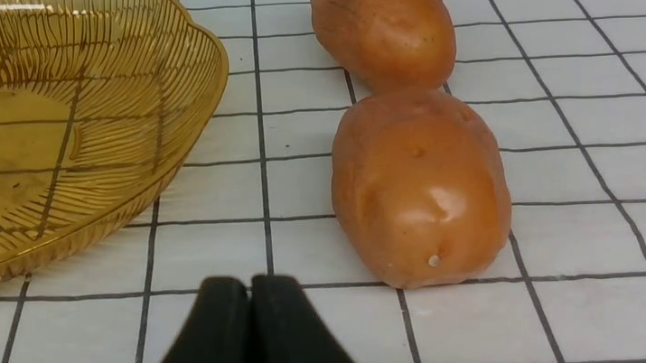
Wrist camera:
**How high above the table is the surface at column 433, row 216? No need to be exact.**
~2 inches

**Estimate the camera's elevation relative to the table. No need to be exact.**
~9 inches

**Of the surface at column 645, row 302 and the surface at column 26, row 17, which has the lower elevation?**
the surface at column 645, row 302

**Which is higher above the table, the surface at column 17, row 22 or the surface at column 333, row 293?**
the surface at column 17, row 22

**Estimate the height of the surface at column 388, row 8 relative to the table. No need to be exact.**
~2 inches

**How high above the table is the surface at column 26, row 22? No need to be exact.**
~1 inch

